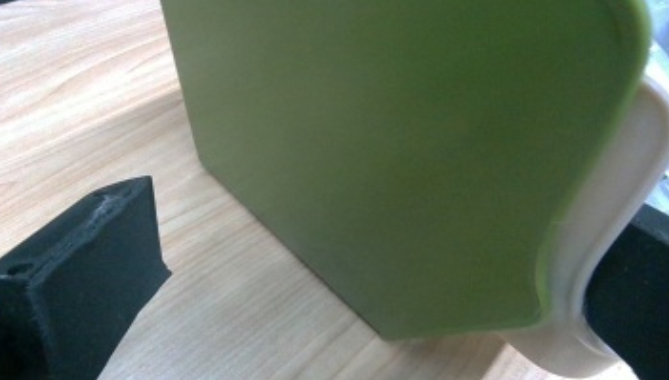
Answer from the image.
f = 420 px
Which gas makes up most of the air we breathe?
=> Nitrogen
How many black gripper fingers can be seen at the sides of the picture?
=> Two black fingers are visible, one on the left and one on the right.
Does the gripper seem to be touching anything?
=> The right finger appears to be against or very near the pale, curved part beside the green surface, while the left finger isn't touching anything.
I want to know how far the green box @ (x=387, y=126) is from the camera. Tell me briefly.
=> The scene depth at the green box @ (x=387, y=126) is 3.5 inches.
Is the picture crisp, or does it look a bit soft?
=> It looks a bit soft and grainy, without much crisp detail.
